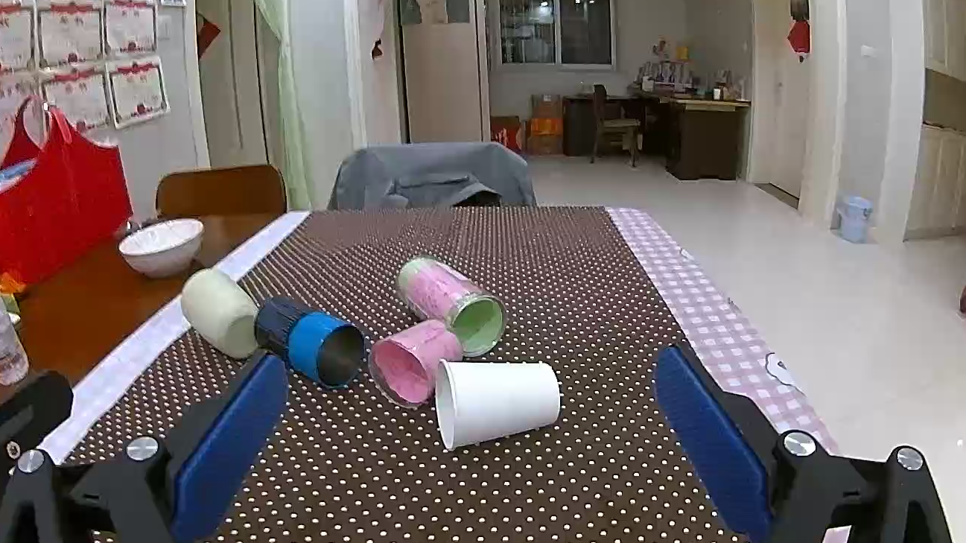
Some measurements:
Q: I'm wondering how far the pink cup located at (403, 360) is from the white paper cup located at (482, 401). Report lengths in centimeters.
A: Between the white paper cup located at (482, 401) and the pink cup located at (403, 360), the distance is 9.8 cm.
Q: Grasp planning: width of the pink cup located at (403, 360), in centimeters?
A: The real width of the pink cup located at (403, 360) is roughly 5.1 cm.
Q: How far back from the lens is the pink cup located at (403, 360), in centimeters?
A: Relative to the camera, the pink cup located at (403, 360) sits at a depth of 38.6 cm.
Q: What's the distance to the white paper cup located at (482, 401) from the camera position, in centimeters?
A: The camera is separated from the white paper cup located at (482, 401) by 31.4 cm.
